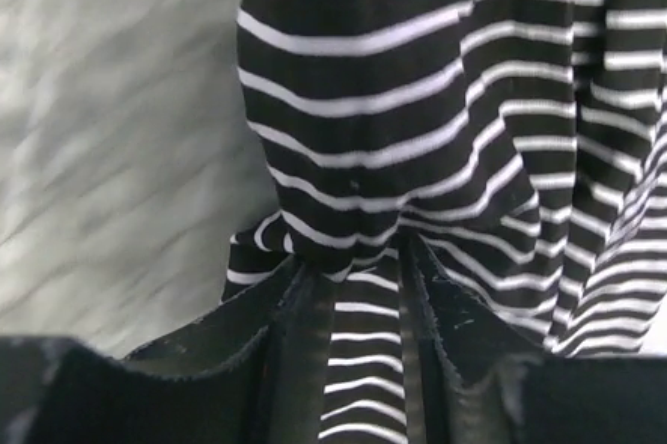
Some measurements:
> How close are the fingertips to the striped cloth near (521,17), distance-wise, in cm? A rough figure will do. Tell me briefly.
That's about 7 cm.
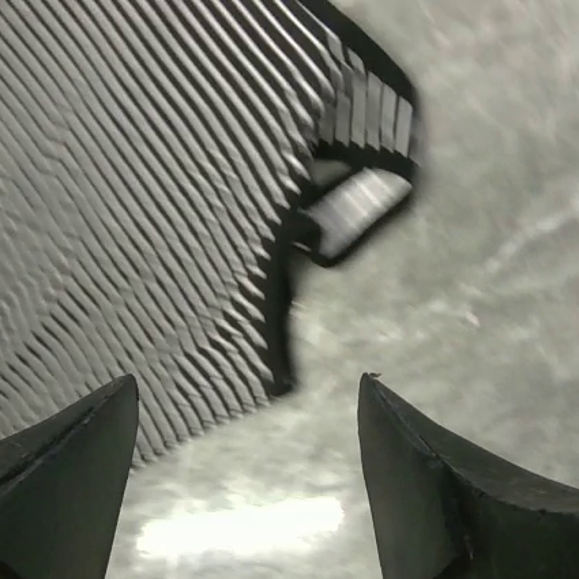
> How close are the fingertips to the striped cloth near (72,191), distance-wise, in cm? A rough figure will do. Tell me briefly.
That's about 27 cm.
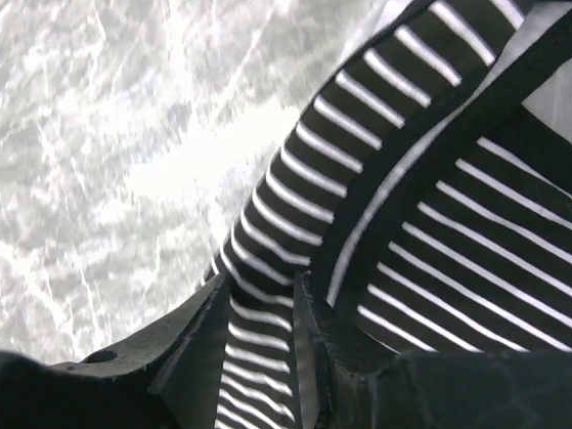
> How close are the fingertips to the striped cloth near (485,267), distance-wise, in cm? A rough figure will do. Tell me briefly.
That's about 8 cm.
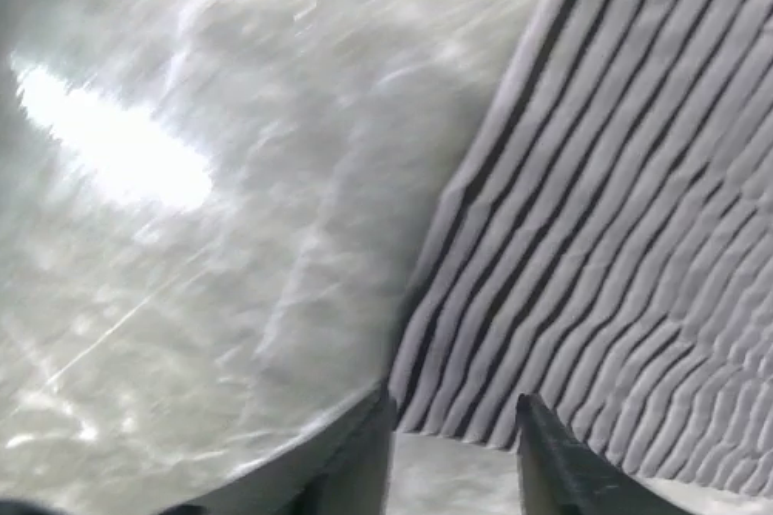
> How close are the fingertips to the striped cloth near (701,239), distance-wise, in cm? A rough figure will do. Tell me briefly.
That's about 12 cm.
